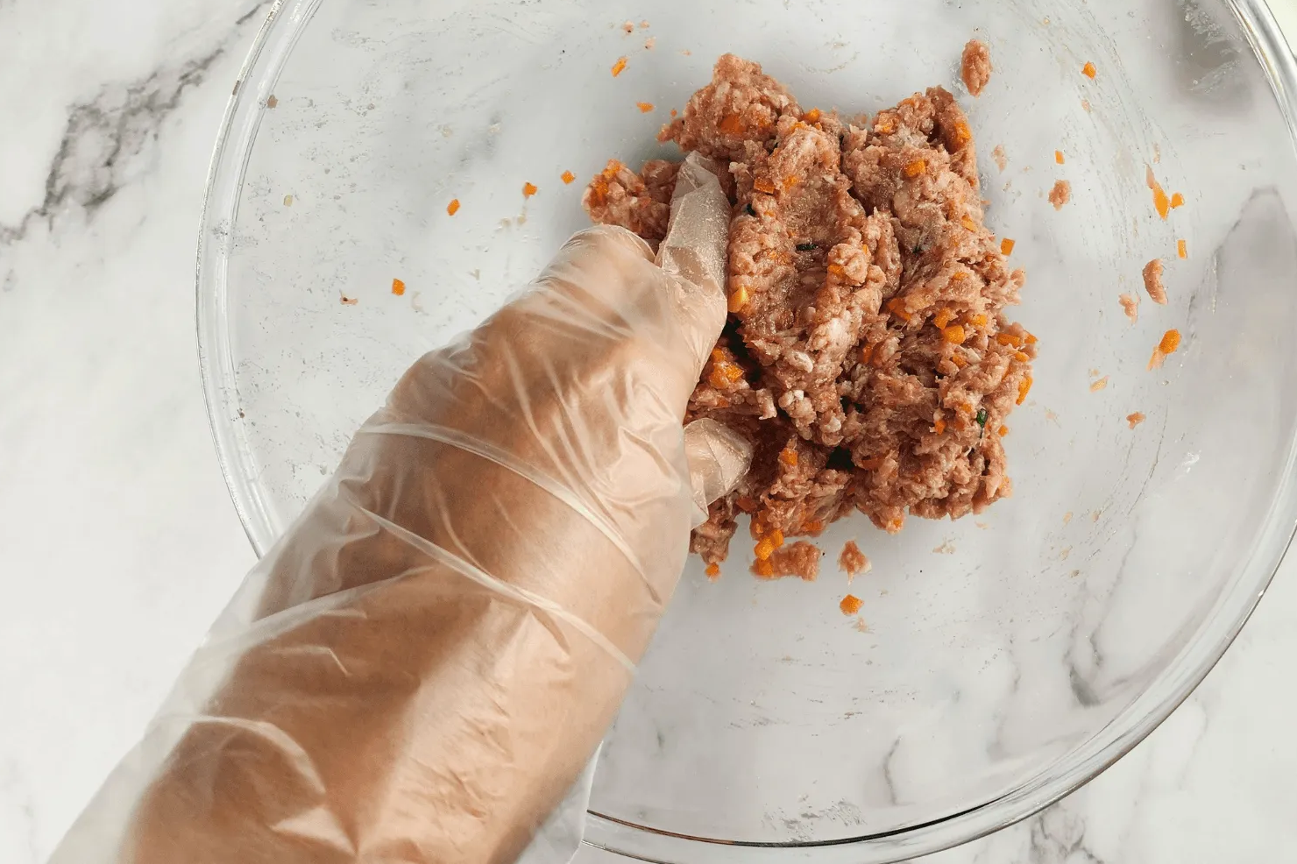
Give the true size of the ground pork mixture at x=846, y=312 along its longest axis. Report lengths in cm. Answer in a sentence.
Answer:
It's about 11.2cm long.
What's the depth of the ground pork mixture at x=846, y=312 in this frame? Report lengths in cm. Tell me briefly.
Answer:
Somewhere near 28.3cm.
